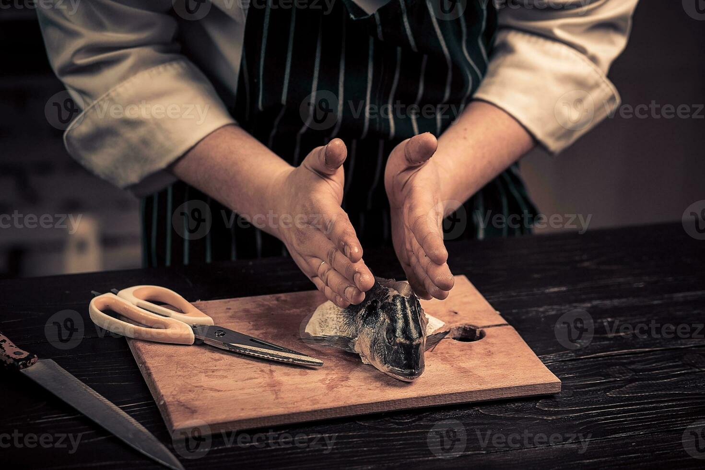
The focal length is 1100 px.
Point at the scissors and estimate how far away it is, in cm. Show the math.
Position in the image: (179, 323)
Endpoints: (92, 300), (321, 363)
Apparent size = sqrt((321 - 92)**2 + (363 - 300)**2) = 238 px
True size ~ 20.0 cm
Depth = focal length * true size / apparent size = 1100 * 20.0 / 238 = 92.4 cm
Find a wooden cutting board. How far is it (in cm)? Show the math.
Position in the image: (339, 374)
Endpoints: (145, 378), (533, 357)
Apparent size = sqrt((533 - 145)**2 + (378 - 357)**2) = 389 px
True size ~ 30.8 cm
Depth = focal length * true size / apparent size = 1100 * 30.8 / 389 = 87.1 cm
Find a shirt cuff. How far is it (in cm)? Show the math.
Position in the image: (146, 126)
Endpoints: (80, 163), (213, 88)
Apparent size = sqrt((213 - 80)**2 + (163 - 88)**2) = 153 px
True size ~ 15.5 cm
Depth = focal length * true size / apparent size = 1100 * 15.5 / 153 = 111.4 cm
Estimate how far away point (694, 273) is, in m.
1.112
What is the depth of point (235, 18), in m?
1.117
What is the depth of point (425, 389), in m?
0.858
